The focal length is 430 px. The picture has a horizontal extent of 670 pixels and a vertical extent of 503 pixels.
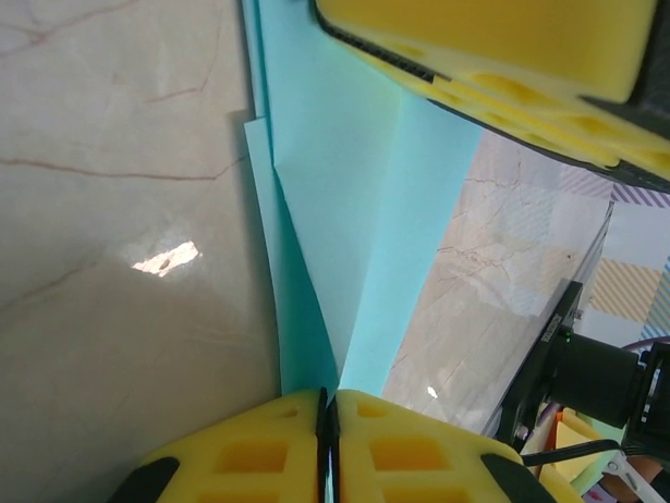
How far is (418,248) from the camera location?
121mm

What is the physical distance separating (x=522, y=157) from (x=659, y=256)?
0.53 meters

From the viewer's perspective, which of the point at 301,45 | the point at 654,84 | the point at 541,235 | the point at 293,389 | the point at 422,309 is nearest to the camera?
the point at 654,84

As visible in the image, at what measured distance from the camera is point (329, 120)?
2.98 inches

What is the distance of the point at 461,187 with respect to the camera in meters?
0.13

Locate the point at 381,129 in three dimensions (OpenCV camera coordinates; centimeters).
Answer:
(1.0, -2.6, 8.9)

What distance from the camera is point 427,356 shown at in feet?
0.50

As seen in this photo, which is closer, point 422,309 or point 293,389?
point 293,389

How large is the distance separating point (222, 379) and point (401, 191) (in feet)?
0.20

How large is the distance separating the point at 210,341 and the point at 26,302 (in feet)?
0.09

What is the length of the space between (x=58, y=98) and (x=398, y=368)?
11.6 cm

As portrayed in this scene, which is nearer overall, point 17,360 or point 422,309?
point 17,360

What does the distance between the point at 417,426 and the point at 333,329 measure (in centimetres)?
3.0

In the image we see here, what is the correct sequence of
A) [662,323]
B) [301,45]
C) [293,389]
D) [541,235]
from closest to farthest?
[301,45] < [293,389] < [541,235] < [662,323]

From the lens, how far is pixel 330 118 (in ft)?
0.25

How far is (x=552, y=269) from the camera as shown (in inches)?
12.75

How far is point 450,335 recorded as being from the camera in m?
0.17

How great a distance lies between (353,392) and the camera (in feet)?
0.28

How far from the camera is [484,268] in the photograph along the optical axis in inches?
7.07

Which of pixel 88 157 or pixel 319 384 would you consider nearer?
pixel 88 157

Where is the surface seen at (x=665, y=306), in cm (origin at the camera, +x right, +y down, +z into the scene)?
(45.4, 7.6, 59.5)

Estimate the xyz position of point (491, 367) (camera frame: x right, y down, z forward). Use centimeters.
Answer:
(8.8, 6.5, 24.2)
